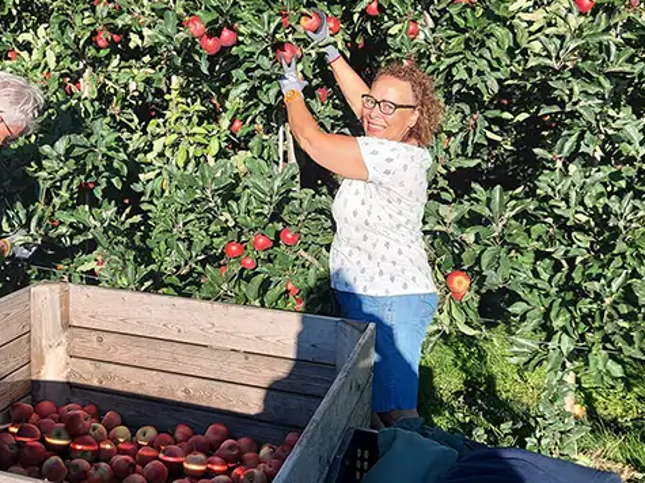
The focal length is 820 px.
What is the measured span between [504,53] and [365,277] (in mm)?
1079

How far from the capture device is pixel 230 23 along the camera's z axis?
12.2ft

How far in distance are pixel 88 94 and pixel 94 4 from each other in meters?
0.45

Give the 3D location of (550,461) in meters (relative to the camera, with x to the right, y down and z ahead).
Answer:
(0.61, 0.60, 2.27)

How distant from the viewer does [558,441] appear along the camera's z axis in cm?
363

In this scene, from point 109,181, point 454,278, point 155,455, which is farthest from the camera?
point 109,181

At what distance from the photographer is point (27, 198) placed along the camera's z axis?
14.3 feet

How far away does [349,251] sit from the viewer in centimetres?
321

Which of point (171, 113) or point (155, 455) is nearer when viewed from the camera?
point (155, 455)

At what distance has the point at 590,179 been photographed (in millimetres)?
3254

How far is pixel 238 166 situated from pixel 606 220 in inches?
64.6

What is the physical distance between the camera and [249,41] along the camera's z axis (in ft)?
11.7

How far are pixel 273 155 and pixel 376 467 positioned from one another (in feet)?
6.24

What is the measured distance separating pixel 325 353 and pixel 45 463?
3.53 ft

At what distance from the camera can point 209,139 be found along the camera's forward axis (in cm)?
403

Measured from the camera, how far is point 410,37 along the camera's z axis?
3.51 metres

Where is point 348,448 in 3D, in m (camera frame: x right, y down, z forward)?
(0.08, 0.64, 2.52)

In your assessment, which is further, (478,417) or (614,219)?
(478,417)

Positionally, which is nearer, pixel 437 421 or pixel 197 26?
pixel 197 26

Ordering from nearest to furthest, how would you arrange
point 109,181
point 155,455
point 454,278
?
point 155,455 < point 454,278 < point 109,181

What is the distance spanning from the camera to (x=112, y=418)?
10.6ft

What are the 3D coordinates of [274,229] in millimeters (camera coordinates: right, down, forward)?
(-215, -52, 3683)

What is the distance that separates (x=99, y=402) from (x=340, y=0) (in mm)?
2089
